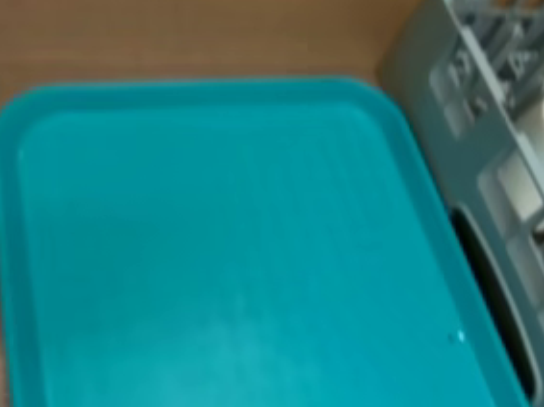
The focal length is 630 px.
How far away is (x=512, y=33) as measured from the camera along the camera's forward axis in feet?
1.817

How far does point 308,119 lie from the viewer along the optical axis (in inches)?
19.59

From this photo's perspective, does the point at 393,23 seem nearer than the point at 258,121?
No

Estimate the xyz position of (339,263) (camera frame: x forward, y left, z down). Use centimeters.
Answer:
(43.4, -4.8, 4.3)

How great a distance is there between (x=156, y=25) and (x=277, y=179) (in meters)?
0.167

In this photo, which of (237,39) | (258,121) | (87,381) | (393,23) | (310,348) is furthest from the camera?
(393,23)

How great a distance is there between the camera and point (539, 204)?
0.400 metres

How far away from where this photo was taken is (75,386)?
35.0 centimetres

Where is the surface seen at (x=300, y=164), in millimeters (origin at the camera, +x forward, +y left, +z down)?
(472, -23, -29)

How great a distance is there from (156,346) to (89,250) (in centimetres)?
7.5

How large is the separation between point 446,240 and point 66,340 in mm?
268

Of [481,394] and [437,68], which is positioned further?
[437,68]

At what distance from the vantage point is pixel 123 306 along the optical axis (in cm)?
38.2

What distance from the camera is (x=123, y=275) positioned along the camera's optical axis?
1.291 ft

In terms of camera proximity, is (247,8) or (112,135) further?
(247,8)

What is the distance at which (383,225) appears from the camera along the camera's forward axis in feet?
1.510

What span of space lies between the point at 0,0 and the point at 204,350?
0.311 m

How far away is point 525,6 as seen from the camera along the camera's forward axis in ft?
1.794

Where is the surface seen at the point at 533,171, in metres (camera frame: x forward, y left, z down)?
(0.387, -0.167, -0.020)

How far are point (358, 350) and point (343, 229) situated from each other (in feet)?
0.301

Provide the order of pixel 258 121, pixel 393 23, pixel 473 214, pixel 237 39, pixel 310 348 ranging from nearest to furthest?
pixel 310 348 → pixel 473 214 → pixel 258 121 → pixel 237 39 → pixel 393 23

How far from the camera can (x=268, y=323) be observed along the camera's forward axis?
397 millimetres

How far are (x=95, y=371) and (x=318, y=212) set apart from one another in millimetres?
187
